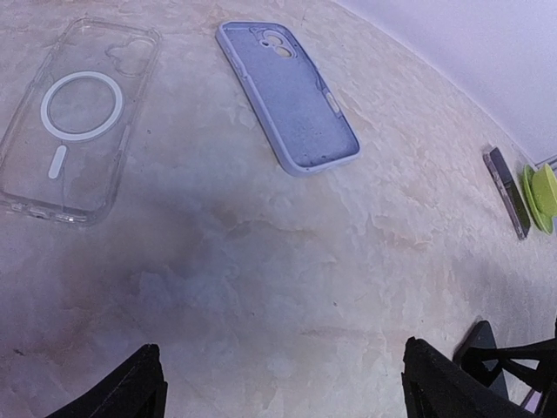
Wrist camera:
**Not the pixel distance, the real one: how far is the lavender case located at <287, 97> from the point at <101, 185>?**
Somewhere around 15.2 centimeters.

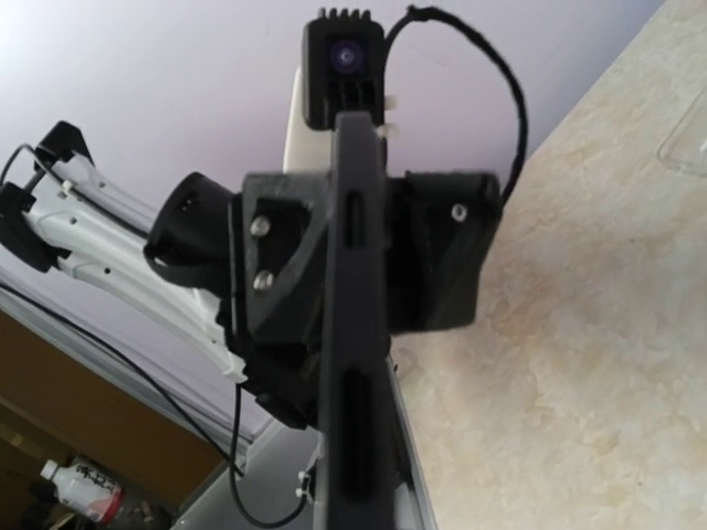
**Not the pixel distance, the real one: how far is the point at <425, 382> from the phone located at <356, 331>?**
Somewhere around 47.9 centimeters.

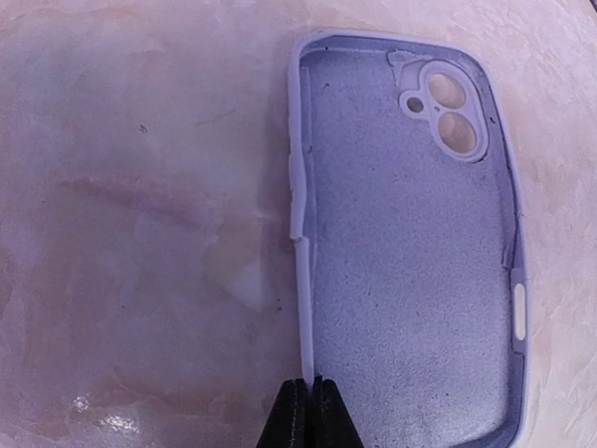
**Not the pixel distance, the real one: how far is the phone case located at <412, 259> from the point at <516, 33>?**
Somewhere around 14.9 centimeters.

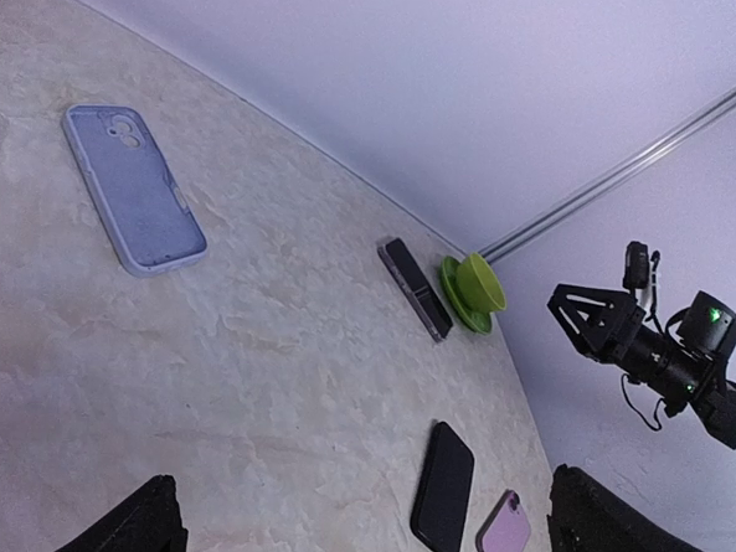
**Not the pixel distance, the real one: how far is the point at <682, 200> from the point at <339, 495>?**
Somewhere around 85.9 centimeters.

